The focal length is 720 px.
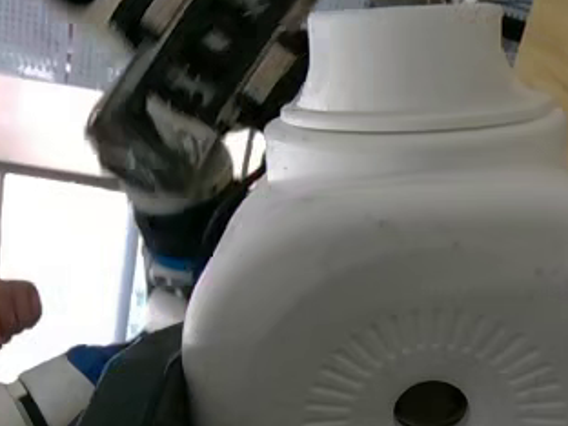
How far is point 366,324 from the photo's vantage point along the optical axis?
74 mm

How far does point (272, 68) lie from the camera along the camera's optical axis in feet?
0.77

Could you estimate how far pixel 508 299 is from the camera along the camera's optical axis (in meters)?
0.07

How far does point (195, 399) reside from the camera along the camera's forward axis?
0.263 ft

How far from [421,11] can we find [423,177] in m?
0.02

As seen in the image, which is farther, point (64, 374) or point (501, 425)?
point (64, 374)

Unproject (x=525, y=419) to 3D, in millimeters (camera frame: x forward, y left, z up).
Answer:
(76, -27, -23)

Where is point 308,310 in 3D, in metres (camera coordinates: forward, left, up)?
(0.074, -0.003, -0.010)

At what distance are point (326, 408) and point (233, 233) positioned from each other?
0.86 inches

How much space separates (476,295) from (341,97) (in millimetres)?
26

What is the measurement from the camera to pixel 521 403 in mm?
76

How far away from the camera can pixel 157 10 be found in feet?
0.74

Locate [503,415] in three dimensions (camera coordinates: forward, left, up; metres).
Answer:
(0.077, -0.024, -0.023)

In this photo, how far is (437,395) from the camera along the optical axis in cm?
8.0

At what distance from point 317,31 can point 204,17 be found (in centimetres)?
15.3

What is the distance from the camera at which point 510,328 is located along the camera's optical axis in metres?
0.07

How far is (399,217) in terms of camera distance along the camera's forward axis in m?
0.07

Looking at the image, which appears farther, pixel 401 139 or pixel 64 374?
pixel 64 374
